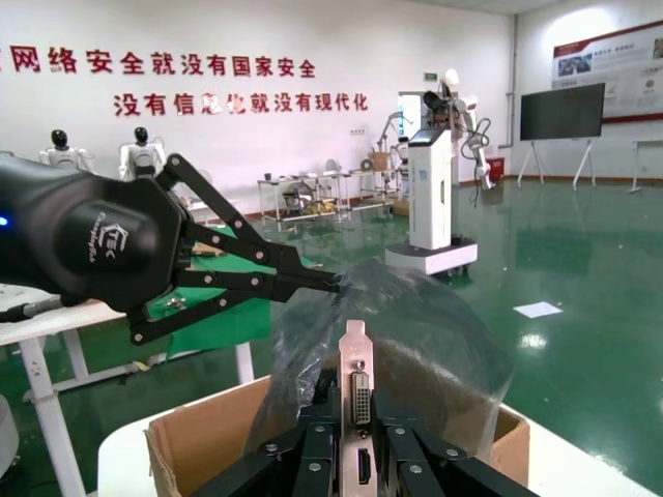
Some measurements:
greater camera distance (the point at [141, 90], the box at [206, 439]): the point at [141, 90]
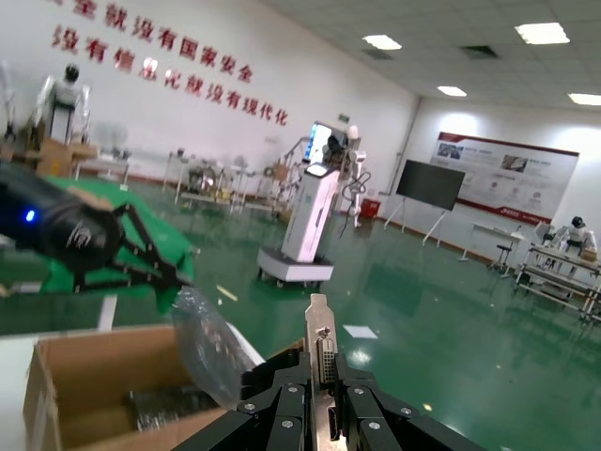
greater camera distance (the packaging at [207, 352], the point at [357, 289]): the point at [357, 289]
